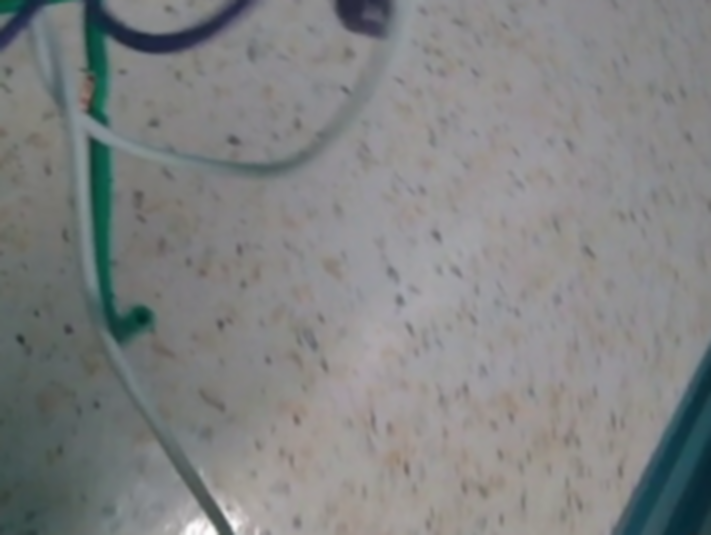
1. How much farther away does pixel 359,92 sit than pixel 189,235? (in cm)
About 3.5 cm
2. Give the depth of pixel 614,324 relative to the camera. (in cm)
About 23.7 cm
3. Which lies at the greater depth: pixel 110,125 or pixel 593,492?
Pixel 593,492
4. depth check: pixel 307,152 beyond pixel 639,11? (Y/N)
N
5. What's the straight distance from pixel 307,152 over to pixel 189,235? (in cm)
About 3.6 cm
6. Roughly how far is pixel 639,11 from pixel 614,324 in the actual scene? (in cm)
About 10.8 cm
